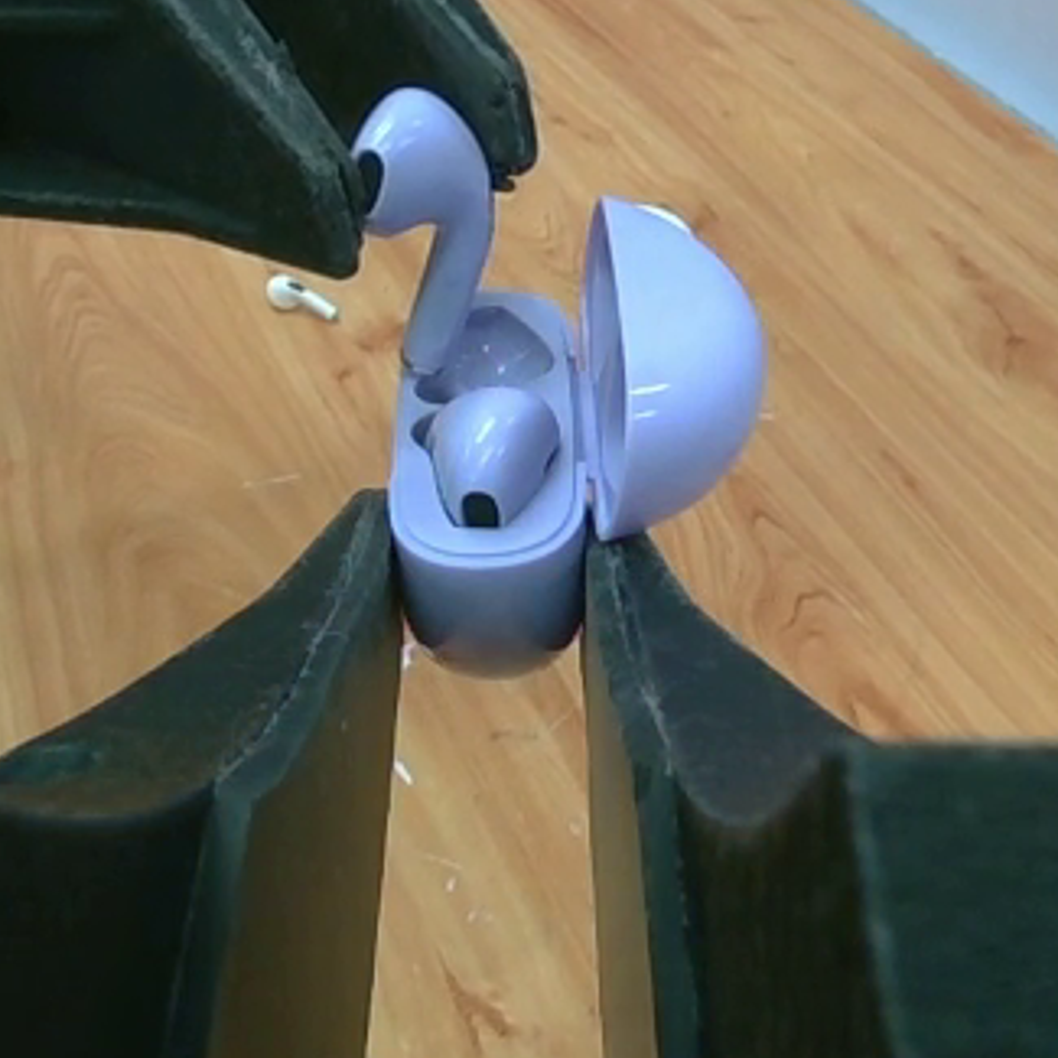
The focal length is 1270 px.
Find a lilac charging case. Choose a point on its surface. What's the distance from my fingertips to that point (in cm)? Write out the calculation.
Where the fingertips would meet: pixel (495, 530), depth ≈ 14.9 cm
Lilac charging case: pixel (659, 395), depth ≈ 12.1 cm
Forward = object depth - fingertip depth = 12.1 - 14.9 = -2.8 cm
Right of the fingertips ≈ 1.7 cm
Down from the fingertips ≈ -1.6 cm
Straight-line distance = √(forward² + right² + down²) = √((-2.8)² + 1.7² + (-1.6)²) = 3.6 cm
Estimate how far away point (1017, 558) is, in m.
0.47
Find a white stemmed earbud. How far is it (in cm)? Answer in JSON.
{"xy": [418, 157], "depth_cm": 12.8}
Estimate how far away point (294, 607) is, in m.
0.11
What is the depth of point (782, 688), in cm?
9.1
